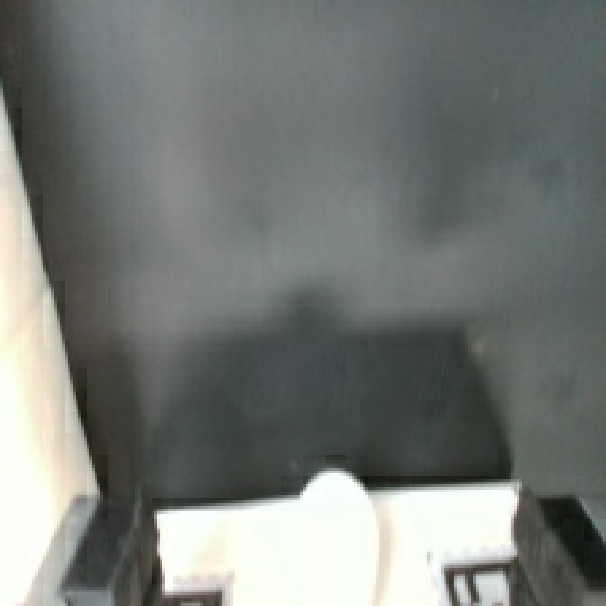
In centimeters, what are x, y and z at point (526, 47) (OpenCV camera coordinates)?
(4.7, -3.1, 9.3)

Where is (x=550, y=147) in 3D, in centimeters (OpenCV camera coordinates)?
(5.6, -2.0, 9.9)

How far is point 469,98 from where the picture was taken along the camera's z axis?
0.312ft

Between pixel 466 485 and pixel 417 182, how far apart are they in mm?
57

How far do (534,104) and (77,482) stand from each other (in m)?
0.121

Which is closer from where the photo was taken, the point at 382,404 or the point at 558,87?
the point at 558,87

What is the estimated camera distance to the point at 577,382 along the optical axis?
118mm

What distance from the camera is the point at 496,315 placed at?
11.1cm

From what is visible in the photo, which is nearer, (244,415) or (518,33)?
(518,33)

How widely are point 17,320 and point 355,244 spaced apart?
71 millimetres

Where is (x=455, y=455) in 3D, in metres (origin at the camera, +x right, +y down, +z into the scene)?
(0.043, 0.026, 0.124)

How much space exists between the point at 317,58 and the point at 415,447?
6.7 cm

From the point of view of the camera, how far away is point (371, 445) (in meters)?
0.121

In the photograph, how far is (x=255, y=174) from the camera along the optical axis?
3.84 inches

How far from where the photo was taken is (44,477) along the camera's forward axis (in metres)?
0.085

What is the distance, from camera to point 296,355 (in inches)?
4.38

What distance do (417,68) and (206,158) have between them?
48 millimetres

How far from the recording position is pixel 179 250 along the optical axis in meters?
0.102

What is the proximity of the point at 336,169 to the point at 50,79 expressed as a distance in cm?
6.2

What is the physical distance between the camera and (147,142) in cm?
9.4
